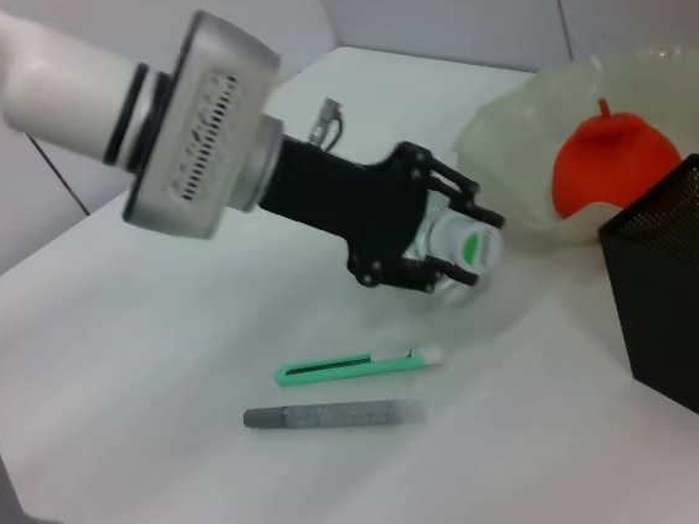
Not the pixel distance, the real one: how far is the knife seen at (361, 366) from the surface at (227, 50)?
Options: 755 mm | 428 mm | 243 mm
243 mm
What's the depth of the fruit plate seen at (520, 153) in this frame?
Options: 4497 mm | 1175 mm | 601 mm | 2299 mm
601 mm
What's the spatial distance between the fruit plate seen at (520, 153) and the surface at (277, 85)?
Options: 1006 mm | 2073 mm | 488 mm
488 mm
The surface at (407, 348): how much farther than the surface at (227, 50)?
Options: 164 mm | 262 mm | 418 mm
164 mm
What depth would a depth sensor at the camera report for the knife seen at (361, 366)?
Options: 278 mm | 151 mm | 510 mm
510 mm
Could you work out the distance between the surface at (344, 456) and the surface at (588, 438)?
Options: 576 mm | 290 mm | 146 mm
146 mm
Estimate the distance from the camera to the surface at (344, 456).
Options: 248 mm | 465 mm | 132 mm
465 mm
Figure out whether the surface at (369, 202) or the surface at (277, 85) is nearer the camera.
Options: the surface at (369, 202) | the surface at (277, 85)
the surface at (369, 202)
